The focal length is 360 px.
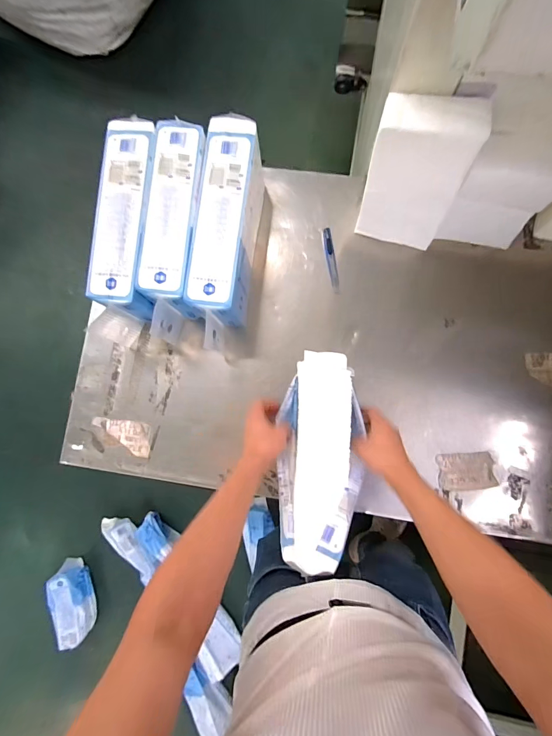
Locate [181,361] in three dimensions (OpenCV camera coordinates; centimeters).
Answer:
(-20.4, -1.3, 76.9)

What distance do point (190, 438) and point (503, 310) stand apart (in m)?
0.705

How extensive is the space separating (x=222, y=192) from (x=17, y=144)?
1.651 meters

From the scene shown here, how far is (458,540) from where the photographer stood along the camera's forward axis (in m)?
0.416

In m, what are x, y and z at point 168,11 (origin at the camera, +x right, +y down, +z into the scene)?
(-0.448, -1.486, 1.481)

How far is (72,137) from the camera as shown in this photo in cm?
172.2

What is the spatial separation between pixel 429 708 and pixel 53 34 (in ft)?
7.199

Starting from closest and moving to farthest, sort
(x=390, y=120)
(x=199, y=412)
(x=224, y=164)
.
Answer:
(x=390, y=120) → (x=224, y=164) → (x=199, y=412)

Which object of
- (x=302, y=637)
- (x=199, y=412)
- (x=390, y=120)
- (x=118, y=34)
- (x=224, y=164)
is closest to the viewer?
(x=302, y=637)

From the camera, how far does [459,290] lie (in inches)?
29.56

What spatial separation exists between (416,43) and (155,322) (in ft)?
2.254

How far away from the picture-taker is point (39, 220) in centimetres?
184.8

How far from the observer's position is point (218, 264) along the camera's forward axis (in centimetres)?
62.2

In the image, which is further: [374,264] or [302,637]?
[374,264]

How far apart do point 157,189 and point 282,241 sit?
26.8 cm

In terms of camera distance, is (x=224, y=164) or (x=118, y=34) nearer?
(x=224, y=164)

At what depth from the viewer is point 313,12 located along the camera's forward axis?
4.423 ft

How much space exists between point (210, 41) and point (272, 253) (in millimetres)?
1418

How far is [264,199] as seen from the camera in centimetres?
78.1

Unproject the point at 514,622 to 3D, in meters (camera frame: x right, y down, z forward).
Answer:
(0.223, 0.237, 0.332)

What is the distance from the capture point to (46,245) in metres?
1.908

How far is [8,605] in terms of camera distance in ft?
4.937
